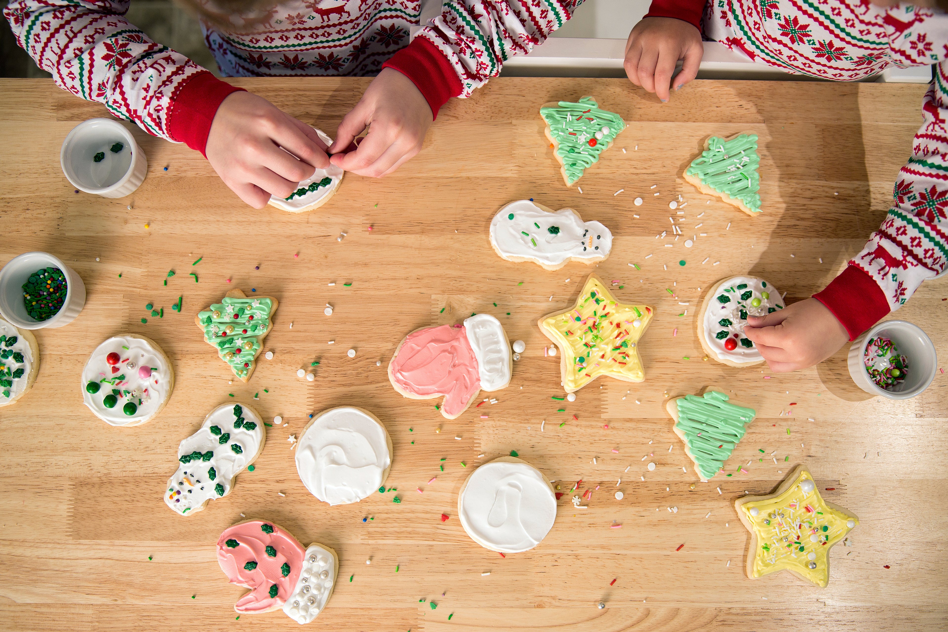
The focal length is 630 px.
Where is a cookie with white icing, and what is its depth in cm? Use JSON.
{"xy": [453, 363], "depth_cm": 47.1}
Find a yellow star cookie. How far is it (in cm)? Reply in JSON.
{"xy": [794, 529], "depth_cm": 46.6}
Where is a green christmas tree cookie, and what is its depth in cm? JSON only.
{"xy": [709, 428], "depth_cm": 47.4}
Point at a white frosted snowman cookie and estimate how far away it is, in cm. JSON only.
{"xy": [547, 236], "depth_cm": 48.5}
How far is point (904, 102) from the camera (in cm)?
50.3
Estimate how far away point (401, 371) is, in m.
0.469
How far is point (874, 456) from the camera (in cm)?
48.0
